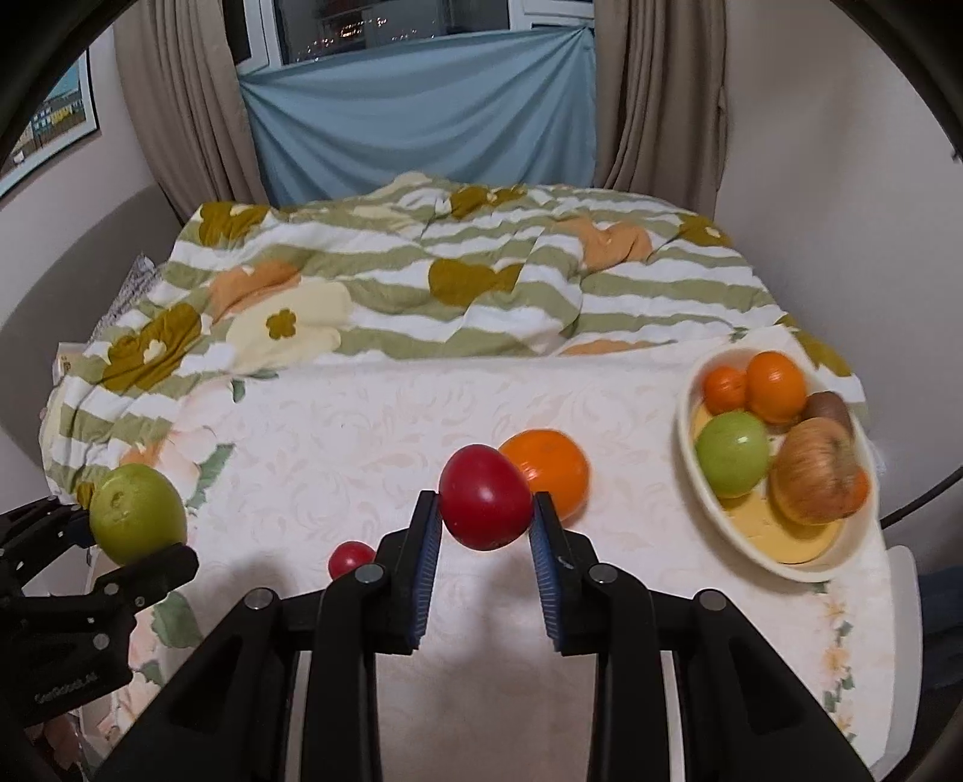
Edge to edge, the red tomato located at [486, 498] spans 2.7 centimeters.
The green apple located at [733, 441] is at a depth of 18.1 centimeters.
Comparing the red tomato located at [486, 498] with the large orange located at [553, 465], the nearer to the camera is the red tomato.
